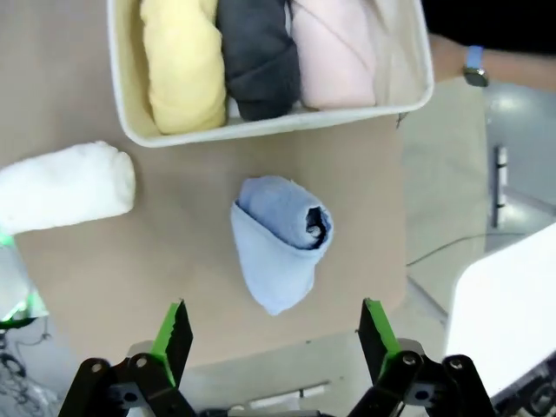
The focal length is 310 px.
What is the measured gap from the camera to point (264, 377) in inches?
66.80

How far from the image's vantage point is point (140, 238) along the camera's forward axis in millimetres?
399

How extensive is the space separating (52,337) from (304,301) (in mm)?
1796

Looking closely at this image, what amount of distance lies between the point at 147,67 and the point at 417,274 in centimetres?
169.6

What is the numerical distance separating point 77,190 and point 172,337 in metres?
0.26

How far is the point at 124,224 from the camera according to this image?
15.35 inches

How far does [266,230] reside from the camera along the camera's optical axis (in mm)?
281

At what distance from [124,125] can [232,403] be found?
6.463 feet

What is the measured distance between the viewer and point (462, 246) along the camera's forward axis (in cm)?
162.7

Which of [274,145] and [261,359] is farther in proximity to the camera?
[261,359]

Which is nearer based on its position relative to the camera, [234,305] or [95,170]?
[95,170]

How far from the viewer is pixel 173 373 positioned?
0.11 m

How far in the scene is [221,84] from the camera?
29.1cm

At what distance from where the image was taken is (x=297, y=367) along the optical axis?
67.25 inches

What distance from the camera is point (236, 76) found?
293 mm

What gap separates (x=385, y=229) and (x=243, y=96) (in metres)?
0.28

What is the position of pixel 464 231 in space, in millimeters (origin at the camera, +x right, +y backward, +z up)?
(1066, -1597, -99)

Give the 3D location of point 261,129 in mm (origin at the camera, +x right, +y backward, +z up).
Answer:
(-13, -256, 70)

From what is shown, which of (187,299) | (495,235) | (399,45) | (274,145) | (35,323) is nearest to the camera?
(399,45)

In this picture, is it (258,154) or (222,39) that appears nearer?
(222,39)

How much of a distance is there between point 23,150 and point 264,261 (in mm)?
370

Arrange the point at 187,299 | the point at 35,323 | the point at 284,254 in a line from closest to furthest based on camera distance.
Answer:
the point at 284,254, the point at 187,299, the point at 35,323

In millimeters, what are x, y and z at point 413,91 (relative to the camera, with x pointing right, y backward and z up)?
(135, -280, 122)
